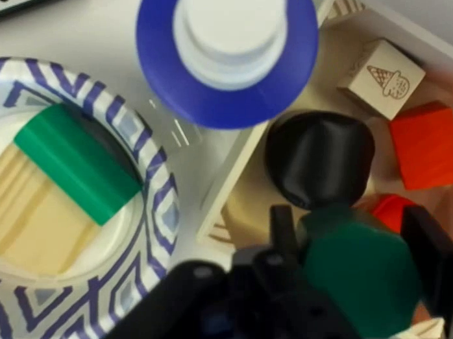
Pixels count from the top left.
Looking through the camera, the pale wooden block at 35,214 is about 26.5 centimetres away.
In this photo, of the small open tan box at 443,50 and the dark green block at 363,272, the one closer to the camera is the dark green block.
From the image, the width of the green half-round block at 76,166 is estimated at 3.0 centimetres.
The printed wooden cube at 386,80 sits 24.8 centimetres from the camera.
